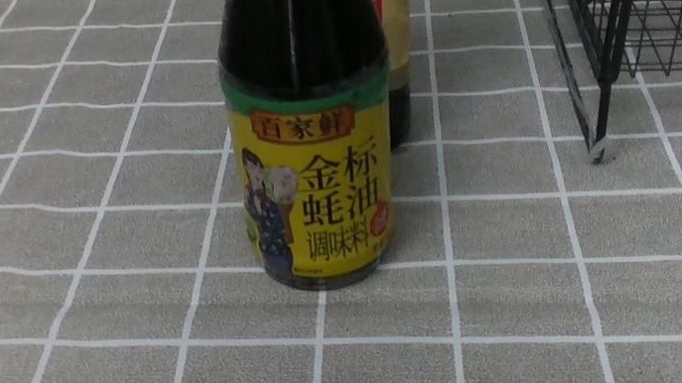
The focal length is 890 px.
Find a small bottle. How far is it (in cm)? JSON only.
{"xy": [305, 64], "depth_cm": 26.3}
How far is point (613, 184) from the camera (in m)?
0.359
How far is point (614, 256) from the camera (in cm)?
32.7
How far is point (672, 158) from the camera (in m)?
0.369
